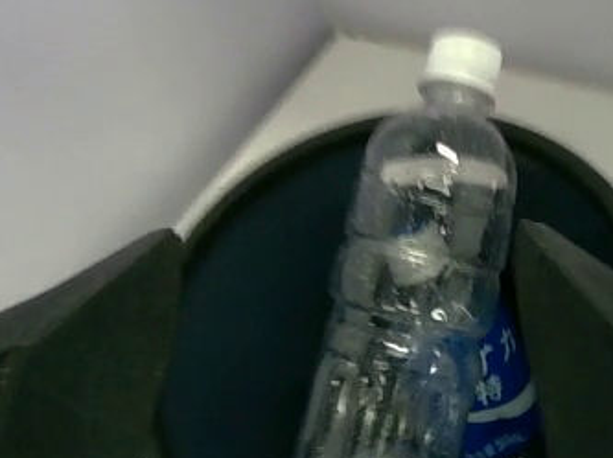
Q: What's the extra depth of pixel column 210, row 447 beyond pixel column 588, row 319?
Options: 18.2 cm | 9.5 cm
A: 18.2 cm
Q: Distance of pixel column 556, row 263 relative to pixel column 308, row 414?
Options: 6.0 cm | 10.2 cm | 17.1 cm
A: 17.1 cm
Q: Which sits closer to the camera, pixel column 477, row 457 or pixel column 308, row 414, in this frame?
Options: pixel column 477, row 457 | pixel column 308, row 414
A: pixel column 308, row 414
